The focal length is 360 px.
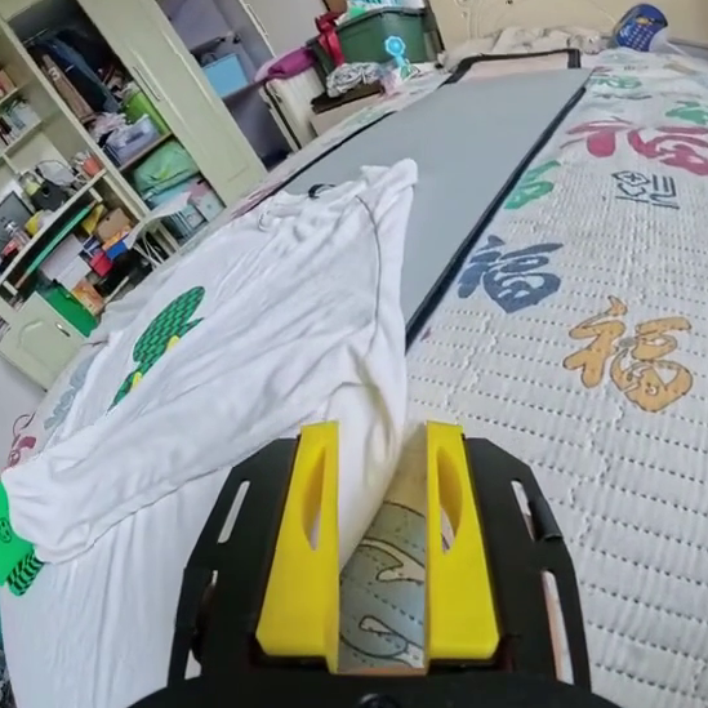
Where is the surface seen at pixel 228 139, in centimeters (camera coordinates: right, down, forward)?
(-118.6, -207.1, 313.3)

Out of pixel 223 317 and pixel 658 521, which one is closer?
pixel 658 521

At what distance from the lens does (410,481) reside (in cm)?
22.1

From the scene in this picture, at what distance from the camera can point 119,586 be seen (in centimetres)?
25.4

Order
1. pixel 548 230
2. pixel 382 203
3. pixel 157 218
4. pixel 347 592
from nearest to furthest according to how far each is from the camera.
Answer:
pixel 347 592 → pixel 548 230 → pixel 382 203 → pixel 157 218

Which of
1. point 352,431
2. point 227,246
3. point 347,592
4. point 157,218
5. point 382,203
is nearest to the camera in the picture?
point 347,592

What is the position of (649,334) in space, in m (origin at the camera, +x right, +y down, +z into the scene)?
(0.209, -0.025, 0.209)

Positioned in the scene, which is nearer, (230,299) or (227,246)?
(230,299)

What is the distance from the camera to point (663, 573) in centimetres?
11.6

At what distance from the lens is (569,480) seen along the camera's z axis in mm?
174

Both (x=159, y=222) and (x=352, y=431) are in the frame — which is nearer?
(x=352, y=431)

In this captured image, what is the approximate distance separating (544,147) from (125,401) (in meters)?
0.728

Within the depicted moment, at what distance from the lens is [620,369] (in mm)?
204

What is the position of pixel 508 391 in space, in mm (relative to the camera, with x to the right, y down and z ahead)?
(105, 23, 233)

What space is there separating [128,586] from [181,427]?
166mm

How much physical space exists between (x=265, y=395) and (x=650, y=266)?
361 mm

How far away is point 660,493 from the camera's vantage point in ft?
0.468

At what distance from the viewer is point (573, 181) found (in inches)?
15.12

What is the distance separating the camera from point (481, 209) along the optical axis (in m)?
0.402

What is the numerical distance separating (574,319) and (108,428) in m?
0.561

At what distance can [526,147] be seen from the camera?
499 mm

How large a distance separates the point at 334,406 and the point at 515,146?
1.729ft

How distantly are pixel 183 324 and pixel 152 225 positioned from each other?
8.503ft
